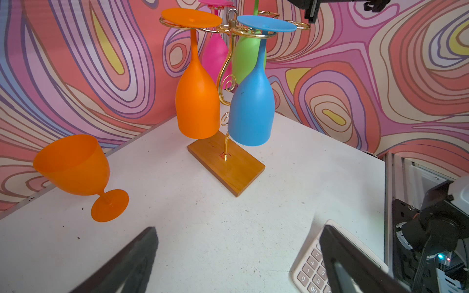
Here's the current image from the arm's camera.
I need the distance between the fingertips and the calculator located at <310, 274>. roughly 31.3 centimeters
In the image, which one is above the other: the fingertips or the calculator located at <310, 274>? the fingertips
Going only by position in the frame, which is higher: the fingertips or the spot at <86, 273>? the fingertips
